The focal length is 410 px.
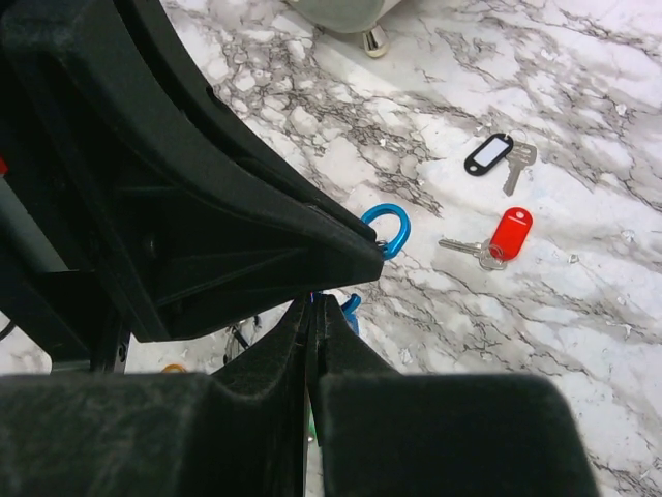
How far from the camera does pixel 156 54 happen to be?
91 millimetres

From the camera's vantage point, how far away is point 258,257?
5.05 inches

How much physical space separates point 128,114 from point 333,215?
77mm

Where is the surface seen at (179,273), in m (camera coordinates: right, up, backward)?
(-0.046, -0.007, -0.122)

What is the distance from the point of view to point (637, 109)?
34.4 centimetres

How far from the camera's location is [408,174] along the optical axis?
1.166ft

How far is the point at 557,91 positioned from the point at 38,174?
411mm

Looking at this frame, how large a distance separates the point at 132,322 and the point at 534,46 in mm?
431

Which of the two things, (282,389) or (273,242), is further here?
(273,242)

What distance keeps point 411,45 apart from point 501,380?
1.469 feet

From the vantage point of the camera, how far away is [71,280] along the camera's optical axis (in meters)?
0.106

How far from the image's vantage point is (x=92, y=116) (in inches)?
3.04

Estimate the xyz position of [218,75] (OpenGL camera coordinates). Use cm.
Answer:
(-12.6, 19.3, -44.7)

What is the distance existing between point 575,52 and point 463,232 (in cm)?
21.9

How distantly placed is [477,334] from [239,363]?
9.63 inches

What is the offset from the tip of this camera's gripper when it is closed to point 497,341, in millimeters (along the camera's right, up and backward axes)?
(123, -46, -138)

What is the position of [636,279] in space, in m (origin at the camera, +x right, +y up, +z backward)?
(0.218, -0.020, -0.288)

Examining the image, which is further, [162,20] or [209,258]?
[209,258]

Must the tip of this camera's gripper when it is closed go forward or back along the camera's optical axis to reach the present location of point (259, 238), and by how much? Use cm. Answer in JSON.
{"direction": "back", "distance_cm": 2.4}

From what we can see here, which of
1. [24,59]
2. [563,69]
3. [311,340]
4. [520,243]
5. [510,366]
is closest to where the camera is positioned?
[24,59]

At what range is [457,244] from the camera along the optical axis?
1.055 ft

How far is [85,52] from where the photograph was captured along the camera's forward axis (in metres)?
0.062

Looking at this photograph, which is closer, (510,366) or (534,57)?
(510,366)

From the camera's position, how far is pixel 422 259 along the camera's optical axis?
322mm

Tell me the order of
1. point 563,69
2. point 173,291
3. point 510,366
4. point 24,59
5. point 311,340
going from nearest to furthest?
point 24,59 → point 311,340 → point 173,291 → point 510,366 → point 563,69

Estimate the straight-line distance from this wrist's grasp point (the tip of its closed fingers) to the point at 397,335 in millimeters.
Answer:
168

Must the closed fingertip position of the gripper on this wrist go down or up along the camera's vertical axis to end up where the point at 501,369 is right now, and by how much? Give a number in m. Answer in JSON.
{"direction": "down", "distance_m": 0.064}
